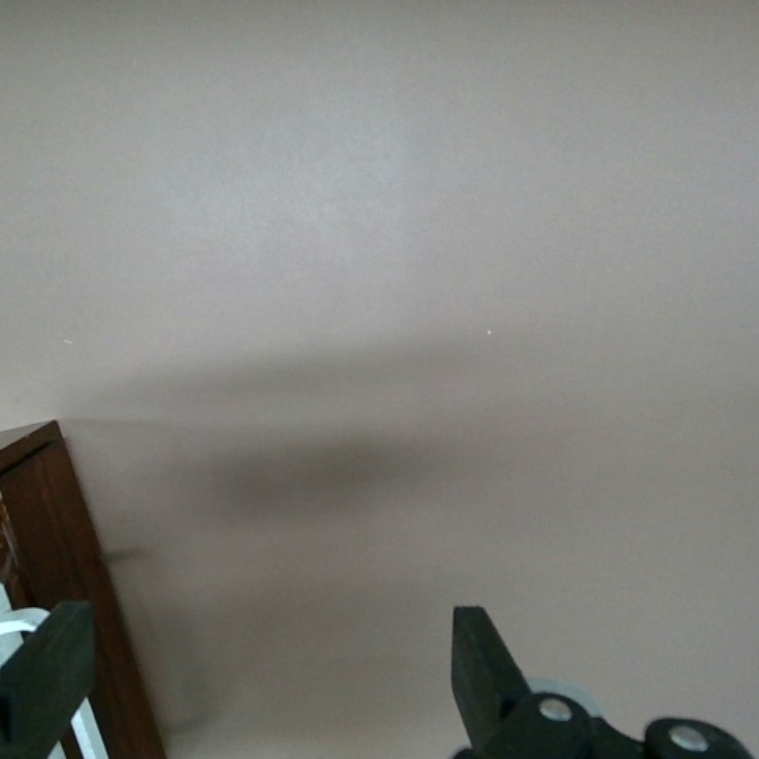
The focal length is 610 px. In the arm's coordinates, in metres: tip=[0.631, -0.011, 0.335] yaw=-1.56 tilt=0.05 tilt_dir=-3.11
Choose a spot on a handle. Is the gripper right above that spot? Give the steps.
Handle: at (0, 622)
Going straight down, the gripper lands at: (295, 366)
Gap right in the picture ≈ -0.168 m
Gap up in the picture ≈ -0.117 m
Picture right, in the arm's axes = (cos(yaw), sin(yaw)) = (cos(-1.56), sin(-1.56)) = (0.011, -1.000)
Picture up, in the arm's axes = (-sin(yaw), cos(yaw)) = (1.000, 0.011)
Move = gap right × picture right + gap up × picture up = -0.168 × (0.011, -1.000) + (-0.117) × (1.000, 0.011) = (-0.119, 0.167) m
Target = tip + move = (0.631, -0.011) + (-0.119, 0.167) = (0.512, 0.156) m
Distance to move = √((-0.119)² + 0.167²) = 0.205 m
Lined up (within 0.02 m)? 0.205 ≥ 0.02, so no
